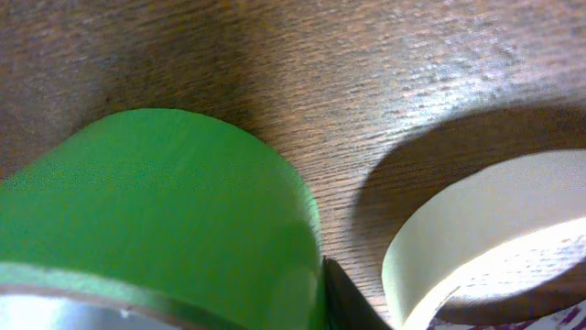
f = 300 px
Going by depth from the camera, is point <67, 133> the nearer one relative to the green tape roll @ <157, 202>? no
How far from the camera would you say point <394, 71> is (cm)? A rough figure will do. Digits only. 7
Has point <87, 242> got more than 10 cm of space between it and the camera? no
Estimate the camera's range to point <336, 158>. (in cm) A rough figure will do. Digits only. 9
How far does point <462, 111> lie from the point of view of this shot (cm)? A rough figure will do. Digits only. 8
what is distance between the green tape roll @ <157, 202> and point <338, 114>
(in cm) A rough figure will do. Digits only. 5
